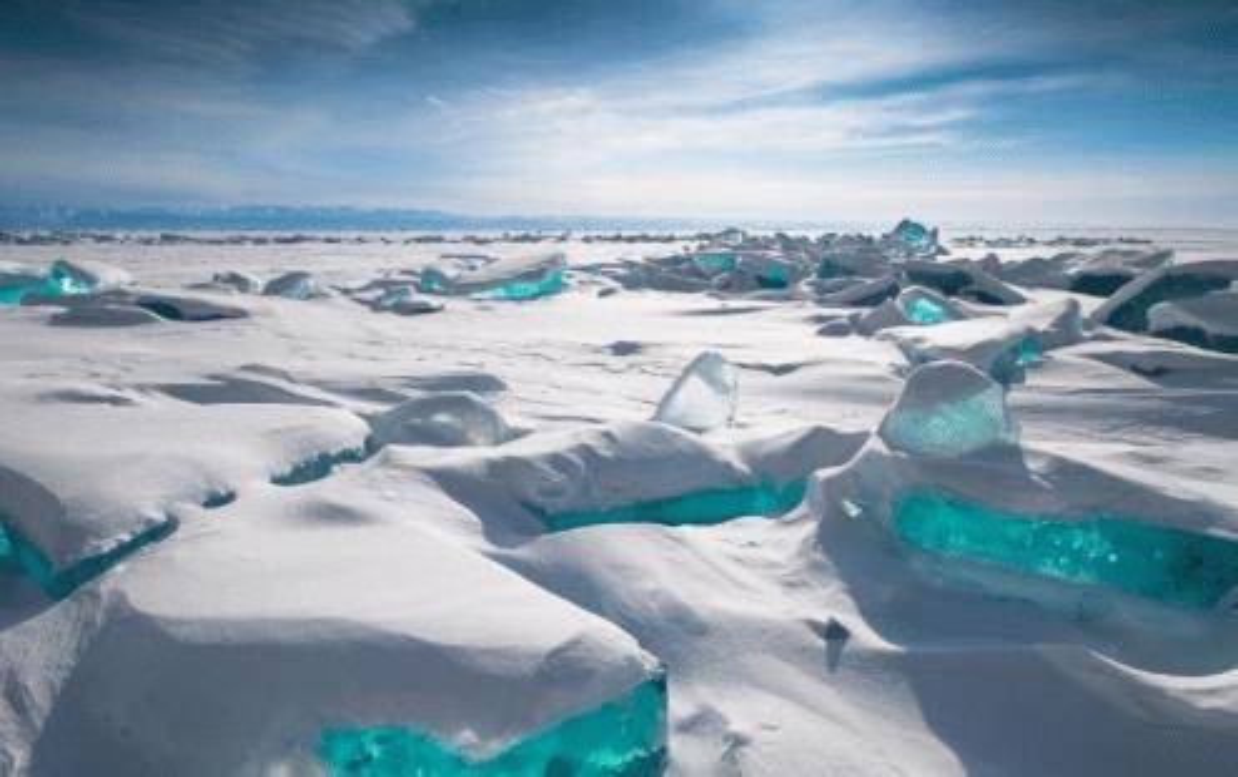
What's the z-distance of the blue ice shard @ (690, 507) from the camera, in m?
Looks like 3.23 meters.
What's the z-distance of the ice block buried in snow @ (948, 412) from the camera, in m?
Looks like 3.10 meters.
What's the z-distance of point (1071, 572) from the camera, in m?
Looks like 2.82 meters.
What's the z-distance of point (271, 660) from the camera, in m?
Looks like 2.05 meters.
